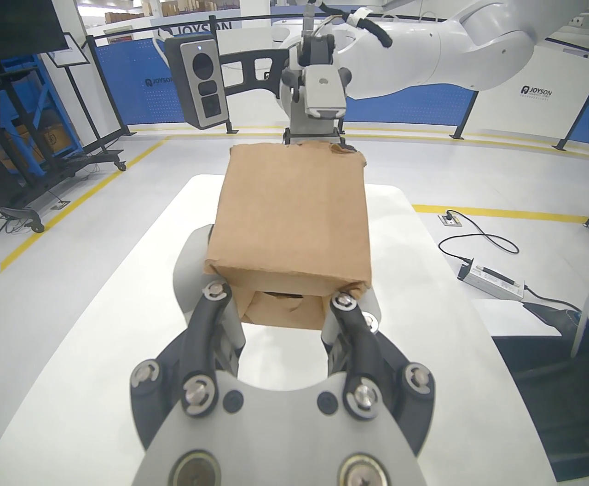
**Planning a pinch grasp on the carton: how wide is it? Reply in plain English.**
A grasp on the carton requires a jaw opening of about 68 millimetres.

**Give the depth of the carton relative to the camera. Reply in plain English.**
The distance between the lens and the carton is 95 millimetres.

**wondering how long the carton is
Reply in plain English.**
End to end, the carton spans about 105 millimetres.

